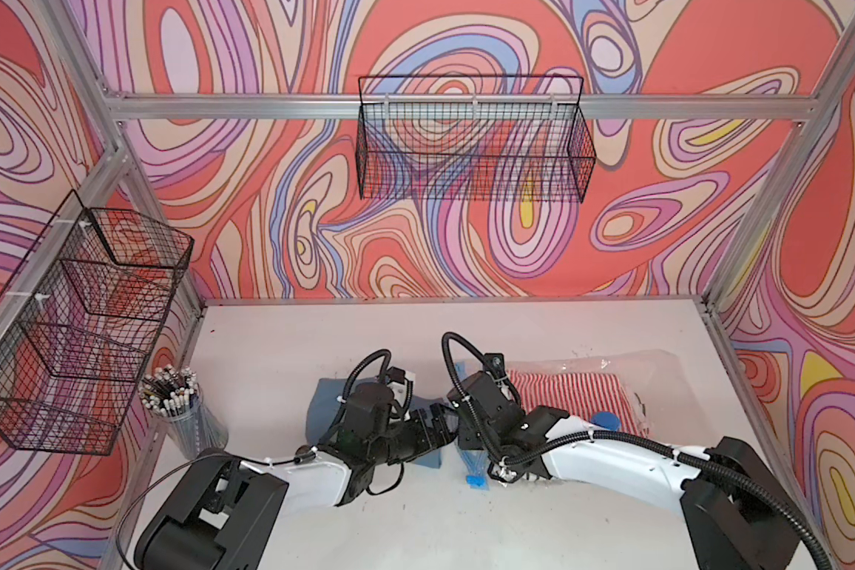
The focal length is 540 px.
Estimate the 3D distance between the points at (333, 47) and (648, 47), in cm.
50.3
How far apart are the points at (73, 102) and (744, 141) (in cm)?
113.8
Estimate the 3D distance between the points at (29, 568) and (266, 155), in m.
0.751
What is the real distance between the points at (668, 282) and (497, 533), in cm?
72.6
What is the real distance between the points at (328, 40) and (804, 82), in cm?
78.4
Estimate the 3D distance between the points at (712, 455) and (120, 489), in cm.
95.9
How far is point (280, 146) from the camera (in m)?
0.986
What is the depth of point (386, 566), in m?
0.860
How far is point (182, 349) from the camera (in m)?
1.195
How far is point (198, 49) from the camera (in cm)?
85.7
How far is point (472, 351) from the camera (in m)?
0.780
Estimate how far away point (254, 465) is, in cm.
54.1
